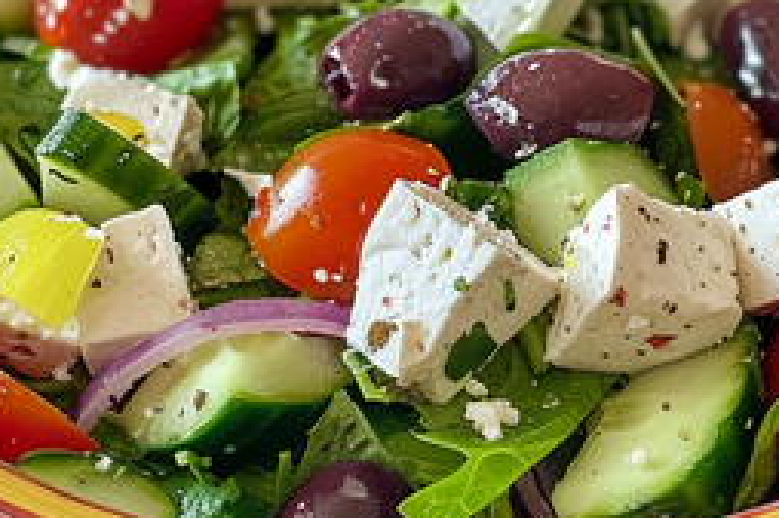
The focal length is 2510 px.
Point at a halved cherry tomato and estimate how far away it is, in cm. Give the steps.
Position in the image: (335, 206)
Edge pixels: (271, 274), (403, 136)
Size in the image = sqrt((403 - 271)^2 + (274 - 136)^2) = 191 px
Actual size ≈ 3.2 cm
Depth = focal length * actual size / size in the image = 2510 * 3.2 / 191 = 42.1 cm
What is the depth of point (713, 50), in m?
0.48
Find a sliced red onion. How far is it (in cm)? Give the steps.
Position in the image: (207, 332)
Edge pixels: (75, 406), (332, 301)
Size in the image = sqrt((332 - 75)^2 + (406 - 301)^2) = 278 px
Actual size ≈ 4.6 cm
Depth = focal length * actual size / size in the image = 2510 * 4.6 / 278 = 41.5 cm
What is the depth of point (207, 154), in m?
0.45
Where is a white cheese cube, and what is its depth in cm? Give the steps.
Position in the image: (440, 289)
Edge pixels: (372, 360), (495, 228)
Size in the image = sqrt((495 - 372)^2 + (360 - 228)^2) = 180 px
Actual size ≈ 2.9 cm
Depth = focal length * actual size / size in the image = 2510 * 2.9 / 180 = 40.4 cm
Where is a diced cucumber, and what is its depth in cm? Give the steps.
Position in the image: (237, 393)
Edge pixels: (121, 421), (348, 369)
Size in the image = sqrt((348 - 121)^2 + (421 - 369)^2) = 233 px
Actual size ≈ 3.8 cm
Depth = focal length * actual size / size in the image = 2510 * 3.8 / 233 = 40.9 cm
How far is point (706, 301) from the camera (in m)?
0.40
